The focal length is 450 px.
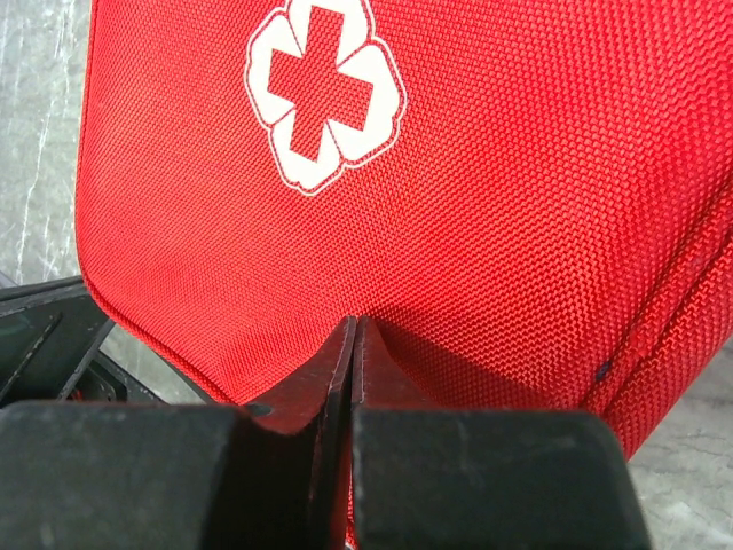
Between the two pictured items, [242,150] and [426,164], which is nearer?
[426,164]

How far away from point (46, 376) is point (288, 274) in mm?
157

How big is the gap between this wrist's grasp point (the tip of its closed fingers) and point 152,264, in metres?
0.099

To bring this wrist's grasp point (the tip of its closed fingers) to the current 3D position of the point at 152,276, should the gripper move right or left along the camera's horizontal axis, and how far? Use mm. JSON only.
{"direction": "left", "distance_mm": 89}

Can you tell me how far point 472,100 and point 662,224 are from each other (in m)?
0.055

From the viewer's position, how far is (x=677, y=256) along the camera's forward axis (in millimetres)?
102

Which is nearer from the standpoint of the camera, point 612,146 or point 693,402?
point 612,146

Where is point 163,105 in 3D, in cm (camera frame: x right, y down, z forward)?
(-8.0, -6.3, 16.8)

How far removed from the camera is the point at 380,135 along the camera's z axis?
0.131 metres

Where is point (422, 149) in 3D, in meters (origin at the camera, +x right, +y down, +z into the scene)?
(0.013, -0.034, 0.126)

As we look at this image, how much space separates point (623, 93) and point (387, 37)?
6.3cm

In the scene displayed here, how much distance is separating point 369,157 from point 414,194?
0.018 meters

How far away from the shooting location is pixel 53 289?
0.224 m

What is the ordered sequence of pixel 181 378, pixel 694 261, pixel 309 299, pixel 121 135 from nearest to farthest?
pixel 694 261 < pixel 309 299 < pixel 121 135 < pixel 181 378

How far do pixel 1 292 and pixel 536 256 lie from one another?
252mm

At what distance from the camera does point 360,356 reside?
109 mm

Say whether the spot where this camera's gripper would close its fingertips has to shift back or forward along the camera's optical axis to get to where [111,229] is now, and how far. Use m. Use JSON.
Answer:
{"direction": "forward", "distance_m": 0.047}

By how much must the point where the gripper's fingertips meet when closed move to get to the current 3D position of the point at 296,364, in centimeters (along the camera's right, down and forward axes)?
(-2.3, 1.5, 1.4)

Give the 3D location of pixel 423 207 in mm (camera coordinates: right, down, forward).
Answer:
(14, -19, 129)

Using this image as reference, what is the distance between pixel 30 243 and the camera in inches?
18.68

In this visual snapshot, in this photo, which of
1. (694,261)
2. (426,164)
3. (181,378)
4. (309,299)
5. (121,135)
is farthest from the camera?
(181,378)

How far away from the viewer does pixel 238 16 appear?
0.145 meters

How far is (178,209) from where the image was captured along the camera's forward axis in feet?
0.575

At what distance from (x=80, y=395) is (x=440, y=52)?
18.42 inches

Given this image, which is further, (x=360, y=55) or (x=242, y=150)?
(x=242, y=150)

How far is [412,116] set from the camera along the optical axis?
0.125m

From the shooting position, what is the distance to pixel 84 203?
20.1cm
